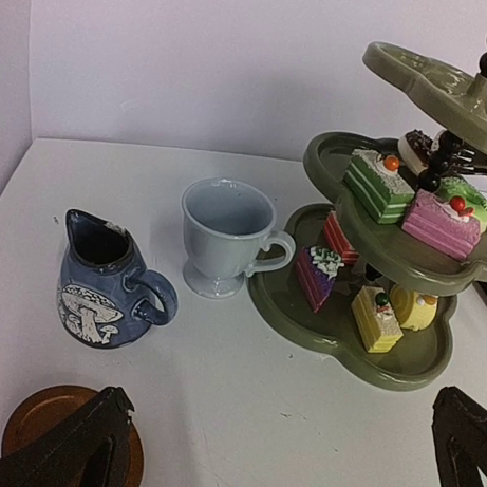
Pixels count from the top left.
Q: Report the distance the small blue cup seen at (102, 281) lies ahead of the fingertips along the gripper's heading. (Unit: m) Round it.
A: The small blue cup seen at (102, 281) is 0.14 metres ahead.
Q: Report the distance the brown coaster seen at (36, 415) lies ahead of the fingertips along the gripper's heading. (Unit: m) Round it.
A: The brown coaster seen at (36, 415) is 0.06 metres ahead.
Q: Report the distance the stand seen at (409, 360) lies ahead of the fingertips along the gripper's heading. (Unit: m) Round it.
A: The stand seen at (409, 360) is 0.19 metres ahead.
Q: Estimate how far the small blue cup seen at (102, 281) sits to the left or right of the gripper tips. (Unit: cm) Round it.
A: 13 centimetres left to line up with the small blue cup seen at (102, 281).
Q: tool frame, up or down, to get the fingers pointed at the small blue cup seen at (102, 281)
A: For pointing at the small blue cup seen at (102, 281), the required vertical shift in gripper coordinates is down.
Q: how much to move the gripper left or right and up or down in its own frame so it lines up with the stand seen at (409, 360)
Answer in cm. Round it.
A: To line the gripper up with the stand seen at (409, 360) in its own frame, it should move 13 centimetres right and 19 centimetres down.
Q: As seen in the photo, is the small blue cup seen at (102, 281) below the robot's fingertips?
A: No.
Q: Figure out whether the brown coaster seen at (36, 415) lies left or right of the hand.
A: The answer is left.
